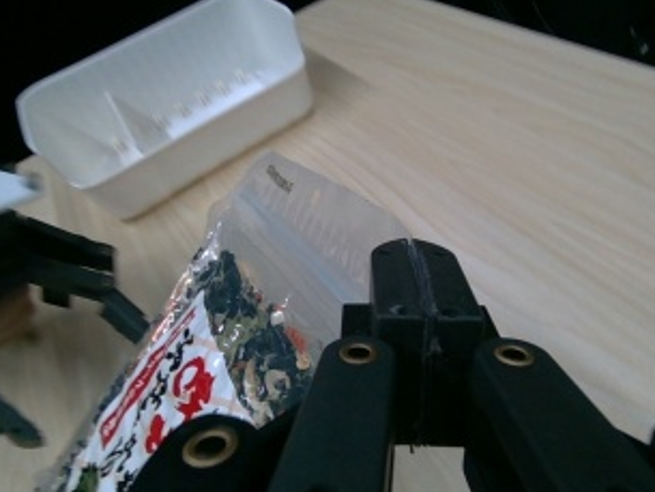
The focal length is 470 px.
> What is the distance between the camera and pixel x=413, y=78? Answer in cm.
It's about 45 centimetres away.
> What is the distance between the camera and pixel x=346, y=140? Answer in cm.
It's about 41 centimetres away.
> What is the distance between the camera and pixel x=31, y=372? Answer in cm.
It's about 35 centimetres away.
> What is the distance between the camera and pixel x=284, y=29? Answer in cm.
It's about 44 centimetres away.
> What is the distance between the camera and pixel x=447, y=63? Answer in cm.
It's about 45 centimetres away.
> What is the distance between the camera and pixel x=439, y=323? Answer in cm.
It's about 8 centimetres away.
